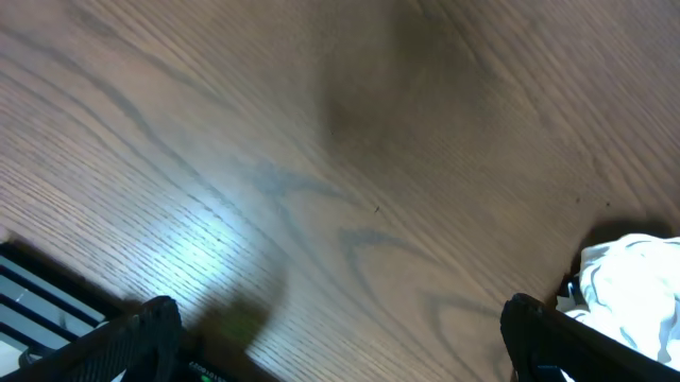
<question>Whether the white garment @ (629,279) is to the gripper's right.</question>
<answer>yes</answer>
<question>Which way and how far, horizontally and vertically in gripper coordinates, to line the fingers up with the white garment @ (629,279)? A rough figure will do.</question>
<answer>29 cm right, 16 cm down</answer>
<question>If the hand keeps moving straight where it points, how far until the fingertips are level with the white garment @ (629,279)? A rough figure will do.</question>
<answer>roughly 20 cm</answer>
